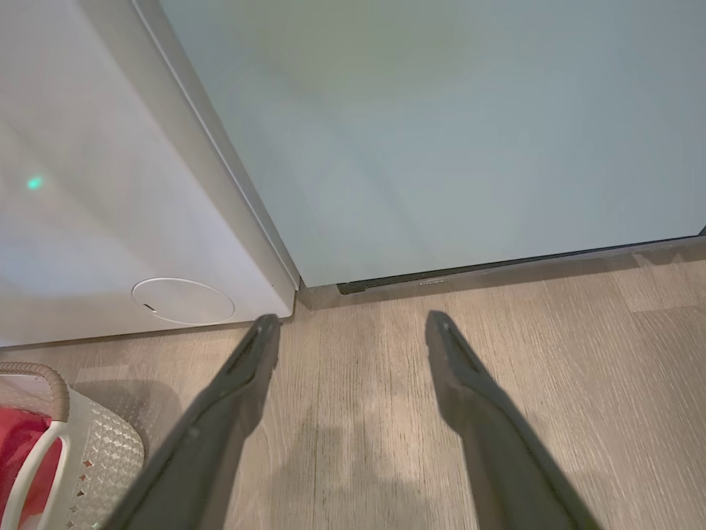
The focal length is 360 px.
basket (x, y): (98, 442)
the point at (439, 450) distance from lens: 355mm.
pale teal cabinet pixel: (452, 125)
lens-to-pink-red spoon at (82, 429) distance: Not in frame.
pixel of the white washing machine: (78, 191)
